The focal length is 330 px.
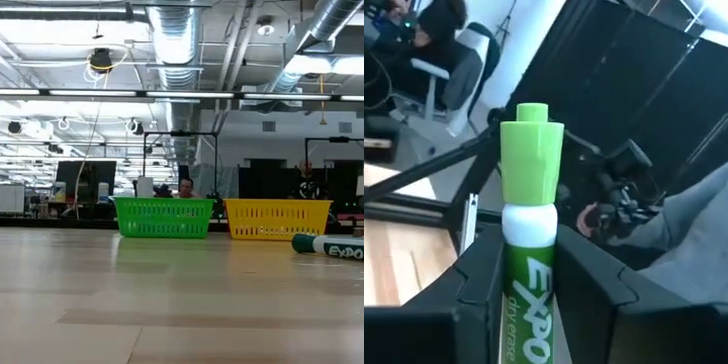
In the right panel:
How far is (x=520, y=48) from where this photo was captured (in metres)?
3.984

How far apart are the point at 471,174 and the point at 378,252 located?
0.227 metres

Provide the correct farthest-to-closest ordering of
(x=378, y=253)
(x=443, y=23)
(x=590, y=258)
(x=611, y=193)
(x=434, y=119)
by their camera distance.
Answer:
(x=434, y=119)
(x=443, y=23)
(x=611, y=193)
(x=378, y=253)
(x=590, y=258)

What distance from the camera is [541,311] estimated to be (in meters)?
0.094

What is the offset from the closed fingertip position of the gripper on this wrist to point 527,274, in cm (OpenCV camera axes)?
(0.0, 0.6, -1.9)

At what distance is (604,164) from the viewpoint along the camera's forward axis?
0.757 metres

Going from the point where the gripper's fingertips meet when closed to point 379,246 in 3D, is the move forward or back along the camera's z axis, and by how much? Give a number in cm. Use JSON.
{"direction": "forward", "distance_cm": 44.0}

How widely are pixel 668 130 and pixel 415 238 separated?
177.3 centimetres

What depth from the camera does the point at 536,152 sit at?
87 mm

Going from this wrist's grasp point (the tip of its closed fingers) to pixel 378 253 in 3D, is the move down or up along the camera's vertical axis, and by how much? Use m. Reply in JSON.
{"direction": "down", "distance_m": 0.105}

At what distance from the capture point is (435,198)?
29.05 inches

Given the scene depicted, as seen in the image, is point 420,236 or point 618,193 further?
point 618,193

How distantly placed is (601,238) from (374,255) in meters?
0.474

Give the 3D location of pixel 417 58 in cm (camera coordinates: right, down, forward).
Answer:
(-82.2, -80.0, 201.9)

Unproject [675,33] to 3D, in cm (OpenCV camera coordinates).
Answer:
(78.2, -91.1, 214.1)

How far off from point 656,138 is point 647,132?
0.254 feet

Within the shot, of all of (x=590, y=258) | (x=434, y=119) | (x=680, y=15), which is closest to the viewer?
(x=590, y=258)

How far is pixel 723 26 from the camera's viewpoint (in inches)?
103.53

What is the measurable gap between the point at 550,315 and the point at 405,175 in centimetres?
54.2

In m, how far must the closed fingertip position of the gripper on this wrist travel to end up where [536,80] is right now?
0.498

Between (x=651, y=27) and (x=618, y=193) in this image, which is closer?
(x=618, y=193)

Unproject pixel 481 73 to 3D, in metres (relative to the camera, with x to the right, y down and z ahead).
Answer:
(-0.434, -0.733, 2.174)

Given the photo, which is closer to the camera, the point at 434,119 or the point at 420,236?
the point at 420,236

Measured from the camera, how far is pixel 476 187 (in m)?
0.664

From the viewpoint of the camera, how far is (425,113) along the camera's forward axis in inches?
86.62

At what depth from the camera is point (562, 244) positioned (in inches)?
3.57

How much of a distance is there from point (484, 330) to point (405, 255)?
584mm
